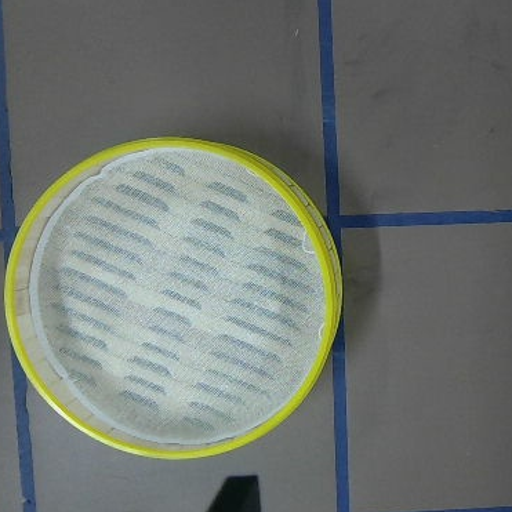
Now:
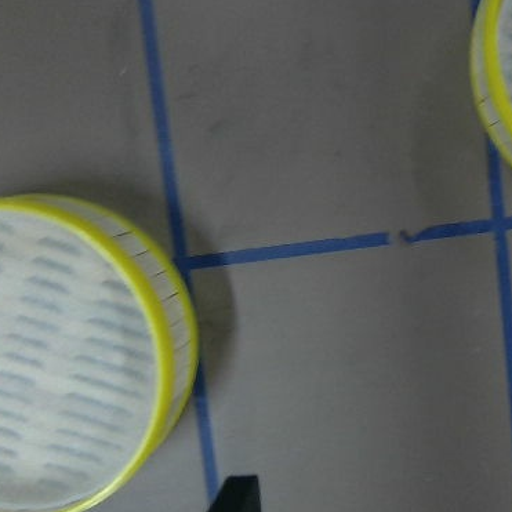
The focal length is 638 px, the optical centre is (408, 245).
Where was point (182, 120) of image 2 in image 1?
[350, 85]
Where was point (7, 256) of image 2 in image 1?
[176, 197]
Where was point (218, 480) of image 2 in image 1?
[347, 437]
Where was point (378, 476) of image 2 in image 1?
[499, 445]
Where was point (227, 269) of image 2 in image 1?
[376, 231]
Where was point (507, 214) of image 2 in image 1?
out of view
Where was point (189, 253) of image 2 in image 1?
[342, 212]
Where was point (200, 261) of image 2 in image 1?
[352, 221]
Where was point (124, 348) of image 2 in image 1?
[281, 296]
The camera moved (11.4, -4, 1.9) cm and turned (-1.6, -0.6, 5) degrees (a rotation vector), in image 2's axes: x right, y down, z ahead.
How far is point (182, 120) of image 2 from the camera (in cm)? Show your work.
Match in image 1: (350, 85)
Lens distortion: small
Without the rotation = (350, 85) rotated by (1.6, 0.6, -5) degrees = (342, 72)
Parallax in x = 342 - 182 = 160 px
Pixels from centre = 342 - 408 = -66 px
Depth = (focal length · move right - pixels from centre · move ahead) / parallax = (638 · 11.4 - (-66) · 1.9) / 160 = (7273.2 - (-125.4)) / 160 = 7398.6 / 160 = 46.2 cm
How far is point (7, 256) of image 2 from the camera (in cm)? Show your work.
Match in image 1: (176, 197)
Lens distortion: small
Without the rotation = (176, 197) rotated by (1.6, 0.6, -5) degrees = (179, 199)
Parallax in x = 179 - 7 = 172 px
Pixels from centre = 179 - 408 = -229 px
Depth = (focal length · move right - pixels from centre · move ahead) / parallax = (638 · 11.4 - (-229) · 1.9) / 172 = (7273.2 - (-435.1)) / 172 = 7708.3 / 172 = 44.8 cm
